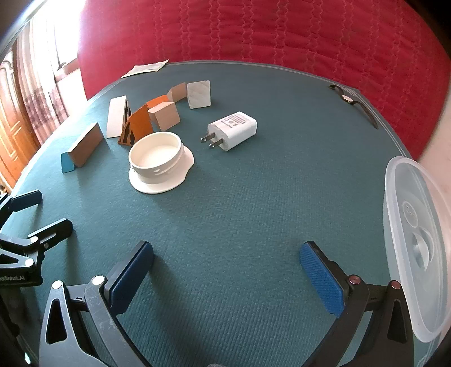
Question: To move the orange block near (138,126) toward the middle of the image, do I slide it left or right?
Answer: right

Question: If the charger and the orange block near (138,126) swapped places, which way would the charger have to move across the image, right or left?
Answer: left

